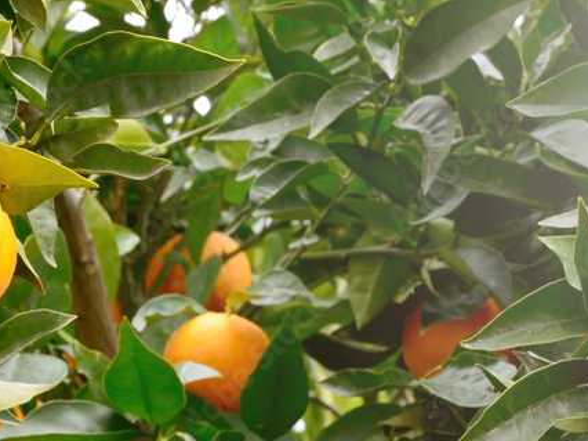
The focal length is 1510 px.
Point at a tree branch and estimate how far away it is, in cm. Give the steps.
Location: (86, 278)
Endpoints: (65, 192), (106, 354)
Size in pixels = √((106 - 65)² + (354 - 192)²) = 167 px
Actual size ≈ 11.1 cm
Distance = focal length × actual size / size in pixels = 1510 × 11.1 / 167 = 100.4 cm
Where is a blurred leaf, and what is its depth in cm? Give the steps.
Location: (131, 75)
Endpoints: (49, 83), (242, 62)
Size in pixels = √((242 - 49)² + (83 - 62)²) = 194 px
Actual size ≈ 9.5 cm
Distance = focal length × actual size / size in pixels = 1510 × 9.5 / 194 = 73.9 cm
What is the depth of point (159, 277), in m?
1.282
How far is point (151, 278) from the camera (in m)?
1.310
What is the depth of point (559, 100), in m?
0.868
